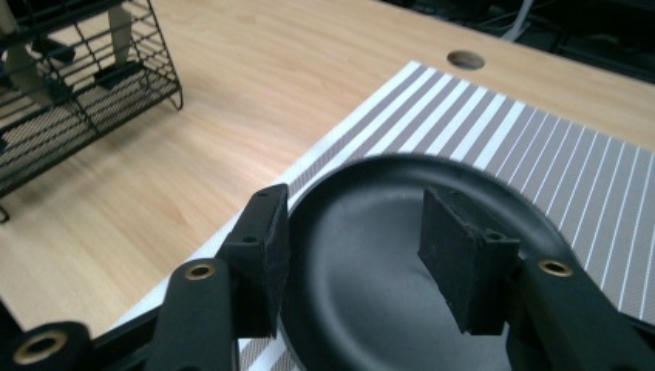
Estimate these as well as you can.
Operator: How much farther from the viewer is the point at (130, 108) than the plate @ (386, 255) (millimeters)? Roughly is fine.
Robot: 121 mm more distance.
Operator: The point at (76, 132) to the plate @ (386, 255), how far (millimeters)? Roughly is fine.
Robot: They're about 340 mm apart.
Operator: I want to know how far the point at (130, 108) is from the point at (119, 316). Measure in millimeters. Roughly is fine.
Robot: Somewhere around 243 mm.
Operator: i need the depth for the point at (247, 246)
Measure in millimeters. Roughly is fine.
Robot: 68 mm, roughly.
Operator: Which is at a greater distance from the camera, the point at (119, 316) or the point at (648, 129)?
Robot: The point at (648, 129) is deeper.
